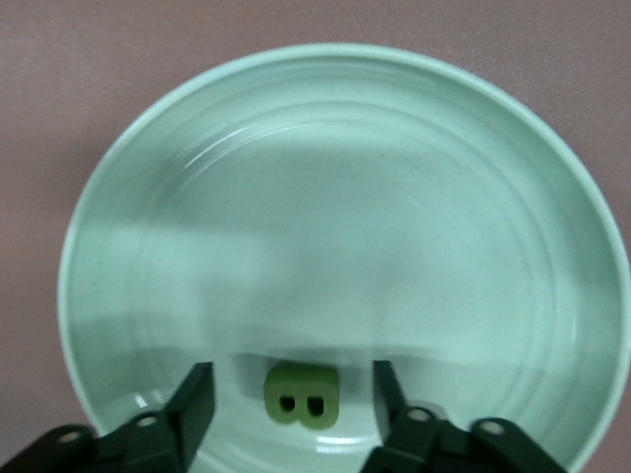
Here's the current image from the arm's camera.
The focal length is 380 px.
What is the distance between the camera and pixel <321, 58>? I need it in millimetres. Reply in plain English.
Depth: 120 mm.
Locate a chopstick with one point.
I can't answer that: there isn't a chopstick in the photo.
Compute the norm of the vector from pixel <171, 308> to pixel <417, 426>. I need it in millimetres. Reply in plain English.
Looks like 105 mm.
Tell me how far into the scene the mint plate at <414, 197> sits, measured from the camera. I need it in millimetres. Reply in plain English.
140 mm, roughly.
